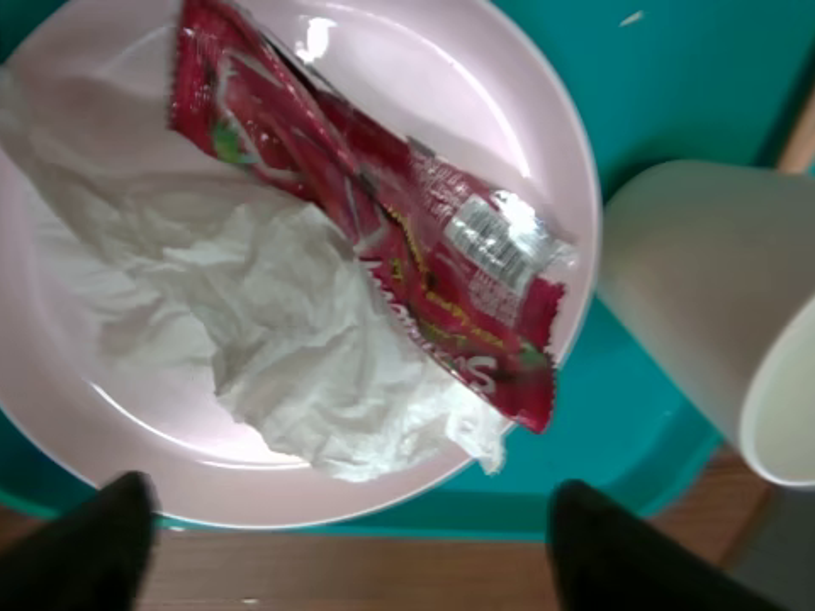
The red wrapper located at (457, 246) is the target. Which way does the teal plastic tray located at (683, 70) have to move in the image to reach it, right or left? left
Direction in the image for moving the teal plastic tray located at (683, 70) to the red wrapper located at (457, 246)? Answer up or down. down
